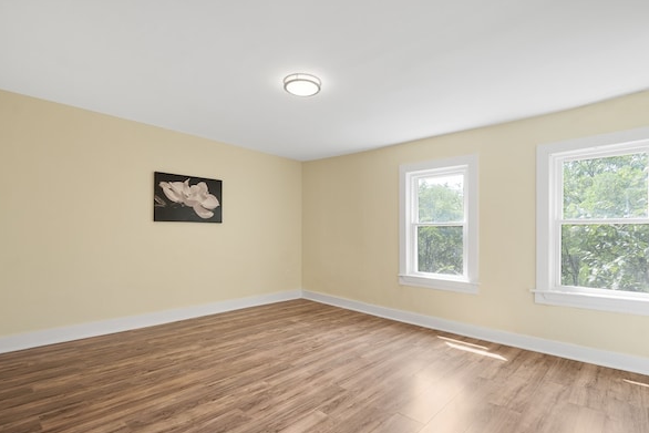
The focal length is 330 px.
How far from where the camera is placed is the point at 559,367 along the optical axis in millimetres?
3124

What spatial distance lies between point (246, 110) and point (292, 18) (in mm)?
1698

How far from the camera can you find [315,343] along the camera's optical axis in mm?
3619

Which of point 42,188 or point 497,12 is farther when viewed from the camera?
point 42,188

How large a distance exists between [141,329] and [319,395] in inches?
105

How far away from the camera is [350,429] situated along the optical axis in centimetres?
207

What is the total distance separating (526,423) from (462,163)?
2855 mm

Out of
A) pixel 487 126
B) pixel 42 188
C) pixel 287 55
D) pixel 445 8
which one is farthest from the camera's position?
pixel 487 126

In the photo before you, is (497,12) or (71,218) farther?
(71,218)

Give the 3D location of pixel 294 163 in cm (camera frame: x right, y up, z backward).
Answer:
(-57, 98, -604)

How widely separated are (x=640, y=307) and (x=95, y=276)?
5489 mm

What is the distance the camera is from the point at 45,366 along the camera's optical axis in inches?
112

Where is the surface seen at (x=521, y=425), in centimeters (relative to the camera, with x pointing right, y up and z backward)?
(126, -134, -215)

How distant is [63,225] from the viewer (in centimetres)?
346

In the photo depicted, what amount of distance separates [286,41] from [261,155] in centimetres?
336

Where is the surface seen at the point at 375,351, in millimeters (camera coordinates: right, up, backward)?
(529, -1400, -3426)

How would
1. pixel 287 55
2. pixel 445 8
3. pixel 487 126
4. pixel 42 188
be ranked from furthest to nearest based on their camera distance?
pixel 487 126 → pixel 42 188 → pixel 287 55 → pixel 445 8

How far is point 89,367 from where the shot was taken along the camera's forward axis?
2.85 metres

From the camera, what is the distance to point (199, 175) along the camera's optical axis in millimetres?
4668

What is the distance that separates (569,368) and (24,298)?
532cm

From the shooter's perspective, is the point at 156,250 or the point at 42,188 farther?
the point at 156,250

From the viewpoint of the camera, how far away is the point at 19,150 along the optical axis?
126 inches

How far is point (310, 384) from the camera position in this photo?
2649 millimetres
